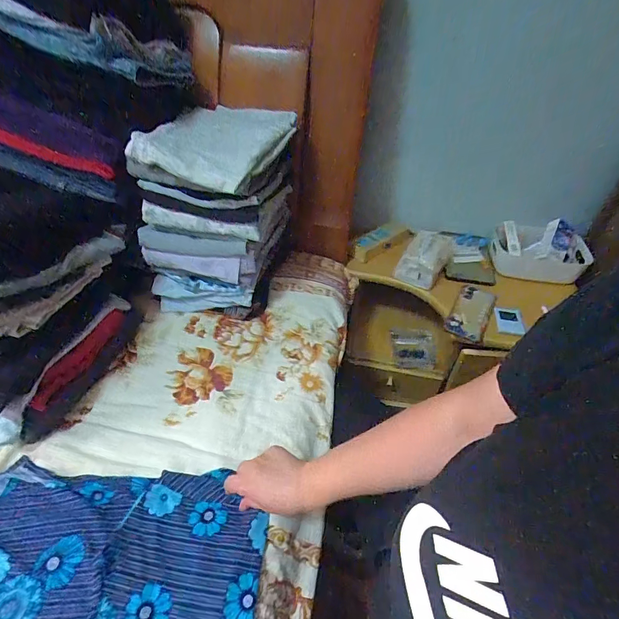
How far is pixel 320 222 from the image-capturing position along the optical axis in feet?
3.120

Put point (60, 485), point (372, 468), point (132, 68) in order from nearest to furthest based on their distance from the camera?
point (372, 468)
point (60, 485)
point (132, 68)

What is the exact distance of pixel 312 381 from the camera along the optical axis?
25.85 inches

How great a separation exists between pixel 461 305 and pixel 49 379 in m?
0.817

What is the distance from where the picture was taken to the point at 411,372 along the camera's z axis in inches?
37.54

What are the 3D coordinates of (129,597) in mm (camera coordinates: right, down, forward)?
(-200, 320, 431)

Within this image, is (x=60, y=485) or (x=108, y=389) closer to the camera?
(x=60, y=485)

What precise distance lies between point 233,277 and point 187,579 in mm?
451

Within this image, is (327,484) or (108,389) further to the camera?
(108,389)

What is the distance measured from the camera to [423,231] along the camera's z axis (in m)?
1.051

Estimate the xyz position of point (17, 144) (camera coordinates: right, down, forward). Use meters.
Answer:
(-0.483, -0.273, 0.641)

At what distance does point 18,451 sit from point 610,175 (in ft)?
4.318

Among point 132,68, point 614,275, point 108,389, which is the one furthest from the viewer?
point 108,389

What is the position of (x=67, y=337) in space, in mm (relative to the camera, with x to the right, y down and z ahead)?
(-373, 43, 597)

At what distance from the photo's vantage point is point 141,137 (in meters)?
0.608

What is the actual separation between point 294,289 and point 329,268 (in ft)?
0.424

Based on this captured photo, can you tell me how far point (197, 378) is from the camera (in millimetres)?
653

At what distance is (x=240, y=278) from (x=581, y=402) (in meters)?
0.559

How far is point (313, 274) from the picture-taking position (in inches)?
34.10

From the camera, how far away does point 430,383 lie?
3.153ft

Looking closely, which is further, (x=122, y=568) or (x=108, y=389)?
(x=108, y=389)

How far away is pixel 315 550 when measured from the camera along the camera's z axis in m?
0.537

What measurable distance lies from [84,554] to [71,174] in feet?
1.885
